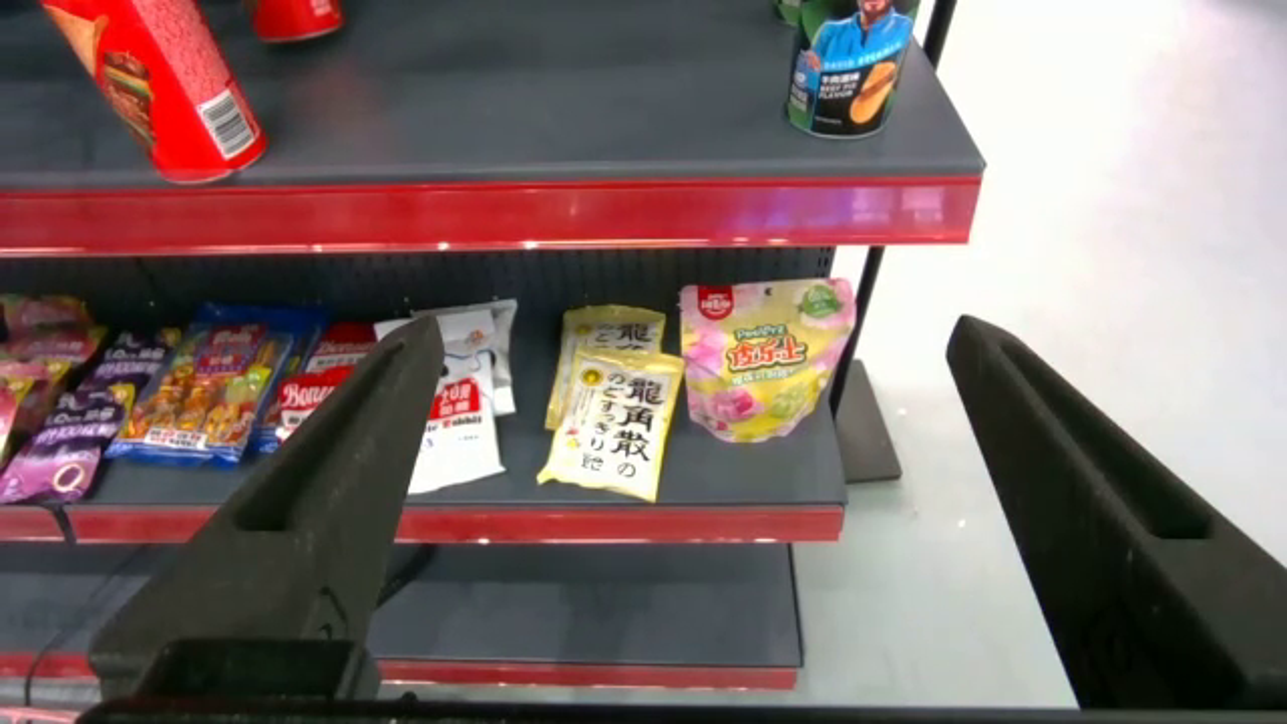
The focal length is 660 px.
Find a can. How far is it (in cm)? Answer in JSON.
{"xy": [141, 41], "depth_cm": 34.0}
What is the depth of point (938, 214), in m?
0.40
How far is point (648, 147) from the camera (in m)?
0.41
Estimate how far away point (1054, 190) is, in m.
1.83
